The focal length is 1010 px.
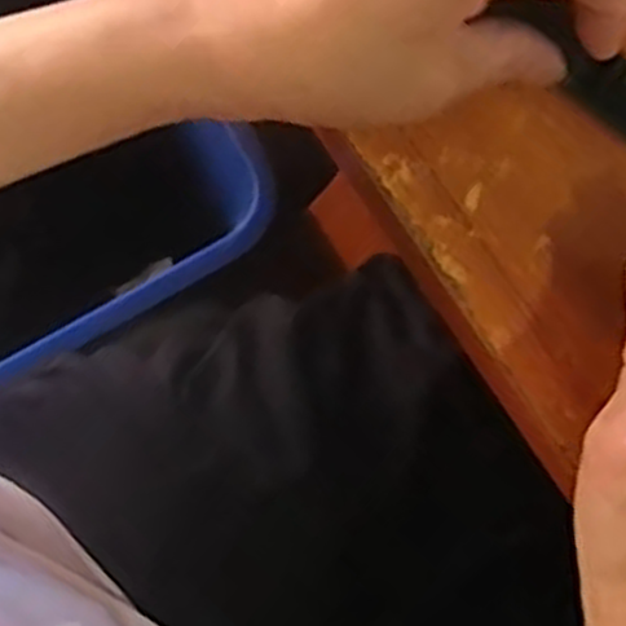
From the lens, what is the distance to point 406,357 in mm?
438

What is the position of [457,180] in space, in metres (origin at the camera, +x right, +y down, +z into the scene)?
(0.050, -0.047, 0.353)

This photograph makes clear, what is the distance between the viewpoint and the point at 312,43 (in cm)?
29.4

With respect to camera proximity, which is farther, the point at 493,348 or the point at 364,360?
the point at 364,360

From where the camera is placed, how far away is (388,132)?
34.7cm

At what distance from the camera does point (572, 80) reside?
0.358m

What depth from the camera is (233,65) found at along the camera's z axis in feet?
0.980

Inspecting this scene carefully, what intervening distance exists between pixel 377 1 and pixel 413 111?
4.3cm

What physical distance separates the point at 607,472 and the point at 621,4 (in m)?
0.140

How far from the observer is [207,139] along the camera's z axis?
77.9cm

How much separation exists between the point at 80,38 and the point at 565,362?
0.632 feet

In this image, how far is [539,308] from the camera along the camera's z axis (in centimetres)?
35.5

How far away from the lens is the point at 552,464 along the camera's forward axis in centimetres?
34.8

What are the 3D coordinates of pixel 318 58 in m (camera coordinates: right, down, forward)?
(0.002, -0.077, 0.298)

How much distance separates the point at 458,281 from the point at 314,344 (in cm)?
10.4

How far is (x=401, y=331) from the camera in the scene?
0.445m

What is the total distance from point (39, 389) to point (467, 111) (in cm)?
22.1

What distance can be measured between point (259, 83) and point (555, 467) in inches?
6.27

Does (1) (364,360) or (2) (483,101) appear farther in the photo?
(1) (364,360)

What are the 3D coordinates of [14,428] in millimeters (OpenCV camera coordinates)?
(-123, 47, 417)
